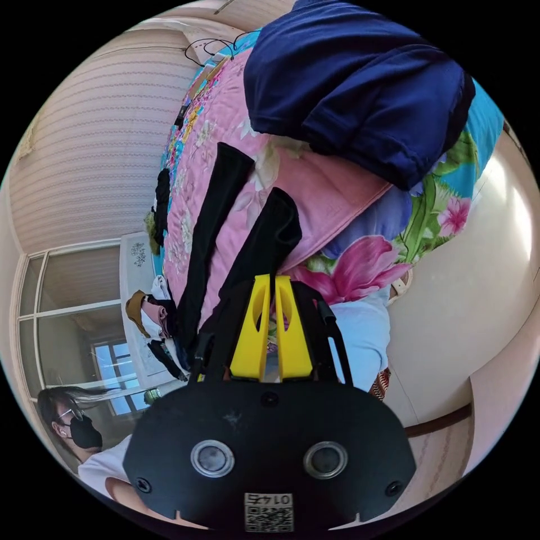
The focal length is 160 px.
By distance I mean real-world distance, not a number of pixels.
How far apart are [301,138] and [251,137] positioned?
0.19m

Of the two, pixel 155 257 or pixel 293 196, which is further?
pixel 155 257

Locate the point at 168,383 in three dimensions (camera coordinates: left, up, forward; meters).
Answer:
(1.099, -1.191, 1.287)

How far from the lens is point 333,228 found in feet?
0.60

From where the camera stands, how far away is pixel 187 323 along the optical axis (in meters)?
0.71

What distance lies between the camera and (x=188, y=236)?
603 mm

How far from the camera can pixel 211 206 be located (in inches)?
13.88

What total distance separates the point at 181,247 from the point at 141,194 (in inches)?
68.56

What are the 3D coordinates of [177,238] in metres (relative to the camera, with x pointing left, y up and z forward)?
(0.483, 0.197, 0.749)

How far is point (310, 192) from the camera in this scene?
0.19m

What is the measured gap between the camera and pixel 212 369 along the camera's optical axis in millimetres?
57

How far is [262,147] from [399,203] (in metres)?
0.24

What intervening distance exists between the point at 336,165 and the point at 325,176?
0.063ft

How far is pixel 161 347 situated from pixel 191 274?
935 mm

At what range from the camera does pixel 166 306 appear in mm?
966

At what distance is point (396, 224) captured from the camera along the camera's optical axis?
14.0cm

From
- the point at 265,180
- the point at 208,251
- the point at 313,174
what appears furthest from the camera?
the point at 208,251

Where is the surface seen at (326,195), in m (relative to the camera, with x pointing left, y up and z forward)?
(-0.072, 0.098, 0.174)

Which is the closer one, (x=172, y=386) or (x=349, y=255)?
(x=349, y=255)

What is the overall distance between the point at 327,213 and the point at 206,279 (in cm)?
40.2

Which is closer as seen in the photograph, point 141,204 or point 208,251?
point 208,251

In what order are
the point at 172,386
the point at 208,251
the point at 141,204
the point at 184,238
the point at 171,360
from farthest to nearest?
the point at 141,204, the point at 172,386, the point at 171,360, the point at 184,238, the point at 208,251

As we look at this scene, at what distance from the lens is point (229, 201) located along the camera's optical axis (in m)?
0.31
